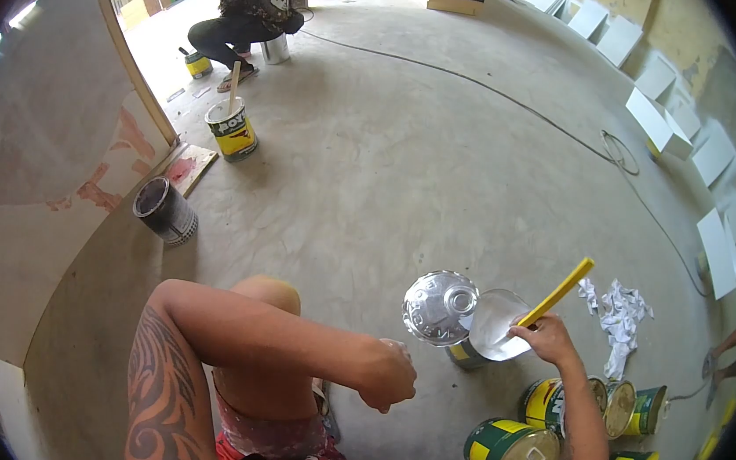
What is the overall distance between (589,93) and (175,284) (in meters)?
2.78

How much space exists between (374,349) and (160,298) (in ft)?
0.75

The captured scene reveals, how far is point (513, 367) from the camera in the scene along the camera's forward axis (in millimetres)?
590

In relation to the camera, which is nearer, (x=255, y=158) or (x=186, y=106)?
(x=255, y=158)

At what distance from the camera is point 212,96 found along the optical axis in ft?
3.99

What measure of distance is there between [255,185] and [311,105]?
19.42 inches

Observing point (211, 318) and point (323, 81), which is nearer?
point (211, 318)

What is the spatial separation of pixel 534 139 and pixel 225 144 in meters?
1.33

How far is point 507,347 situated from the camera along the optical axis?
1.603 ft

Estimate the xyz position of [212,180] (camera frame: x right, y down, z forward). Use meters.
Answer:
(-0.597, -0.190, 0.902)

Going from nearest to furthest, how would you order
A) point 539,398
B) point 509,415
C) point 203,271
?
point 539,398 → point 509,415 → point 203,271

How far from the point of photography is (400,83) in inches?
47.43

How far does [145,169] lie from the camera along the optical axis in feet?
2.96

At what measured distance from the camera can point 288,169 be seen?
930 mm

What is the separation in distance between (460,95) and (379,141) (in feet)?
1.84

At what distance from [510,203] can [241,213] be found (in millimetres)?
928

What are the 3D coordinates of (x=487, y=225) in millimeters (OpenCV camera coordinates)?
(388, -15, 815)

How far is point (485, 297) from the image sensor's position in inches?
21.20

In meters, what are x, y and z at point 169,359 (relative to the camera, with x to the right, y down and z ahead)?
(-0.177, 0.116, 0.171)

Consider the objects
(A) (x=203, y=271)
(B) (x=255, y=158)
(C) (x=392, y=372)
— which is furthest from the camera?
(B) (x=255, y=158)

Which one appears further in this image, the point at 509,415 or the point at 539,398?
the point at 509,415

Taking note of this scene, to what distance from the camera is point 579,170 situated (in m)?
0.93

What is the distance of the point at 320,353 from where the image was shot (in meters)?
0.23
